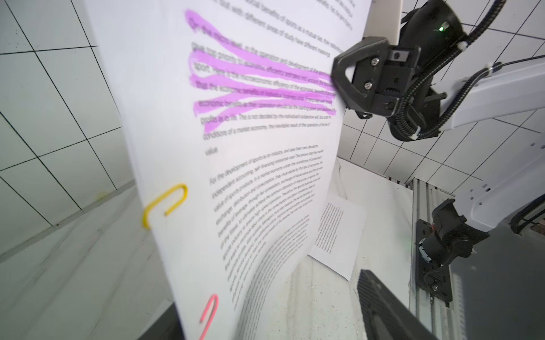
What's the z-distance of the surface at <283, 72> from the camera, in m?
around 0.115 m
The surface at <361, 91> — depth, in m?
around 0.199 m
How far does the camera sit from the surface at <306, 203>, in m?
around 0.192 m
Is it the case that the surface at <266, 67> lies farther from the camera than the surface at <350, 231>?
nope
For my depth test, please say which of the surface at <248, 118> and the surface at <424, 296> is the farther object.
the surface at <424, 296>
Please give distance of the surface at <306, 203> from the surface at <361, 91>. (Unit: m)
around 0.124 m
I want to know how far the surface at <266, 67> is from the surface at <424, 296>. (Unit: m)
around 0.535 m
